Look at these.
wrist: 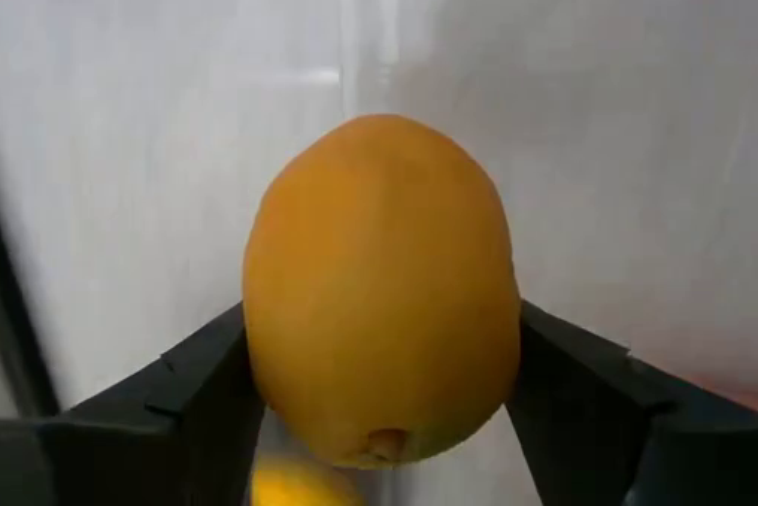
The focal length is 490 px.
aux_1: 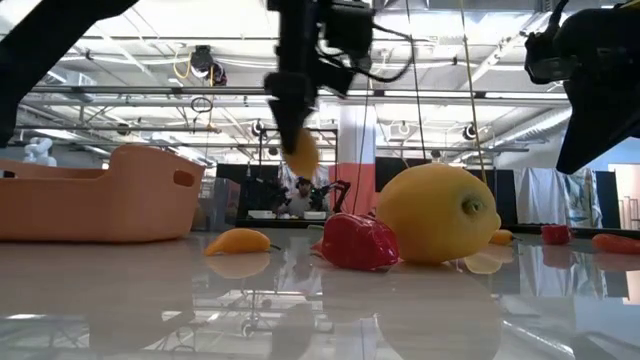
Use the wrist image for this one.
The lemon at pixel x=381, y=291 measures 5 centimetres across.
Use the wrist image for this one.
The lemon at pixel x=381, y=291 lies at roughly 8 centimetres from the camera.
